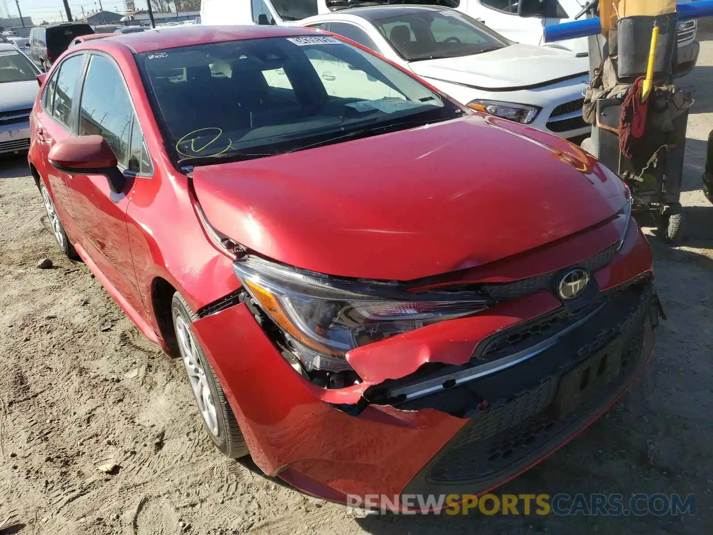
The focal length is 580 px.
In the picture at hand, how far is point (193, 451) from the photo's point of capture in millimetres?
2512

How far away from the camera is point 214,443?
7.72 feet

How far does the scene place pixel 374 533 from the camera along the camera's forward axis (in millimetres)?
2051

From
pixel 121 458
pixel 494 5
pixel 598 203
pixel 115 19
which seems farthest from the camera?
pixel 115 19

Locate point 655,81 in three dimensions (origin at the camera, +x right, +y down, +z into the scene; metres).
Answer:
(1.86, -1.16, 3.65)

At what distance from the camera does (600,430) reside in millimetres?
2398

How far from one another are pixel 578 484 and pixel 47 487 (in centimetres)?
210

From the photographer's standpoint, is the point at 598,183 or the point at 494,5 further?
the point at 494,5

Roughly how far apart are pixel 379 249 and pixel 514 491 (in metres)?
1.10

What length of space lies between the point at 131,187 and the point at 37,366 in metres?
1.39

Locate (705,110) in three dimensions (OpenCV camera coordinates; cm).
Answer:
(455, -204, 763)

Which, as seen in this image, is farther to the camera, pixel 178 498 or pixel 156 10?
pixel 156 10

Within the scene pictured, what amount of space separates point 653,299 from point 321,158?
1387mm

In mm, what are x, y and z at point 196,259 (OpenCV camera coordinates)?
(-549, -27, 2010)

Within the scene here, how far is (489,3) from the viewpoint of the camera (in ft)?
26.7

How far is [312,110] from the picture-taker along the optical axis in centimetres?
287

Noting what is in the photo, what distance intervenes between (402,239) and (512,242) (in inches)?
13.3

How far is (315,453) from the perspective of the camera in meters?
1.71

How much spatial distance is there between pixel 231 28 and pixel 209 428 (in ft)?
7.40

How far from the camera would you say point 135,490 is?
7.67 feet

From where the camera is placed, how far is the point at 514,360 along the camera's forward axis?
1.78m

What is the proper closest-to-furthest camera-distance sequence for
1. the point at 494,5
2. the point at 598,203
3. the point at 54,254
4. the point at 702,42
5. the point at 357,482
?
1. the point at 357,482
2. the point at 598,203
3. the point at 54,254
4. the point at 494,5
5. the point at 702,42
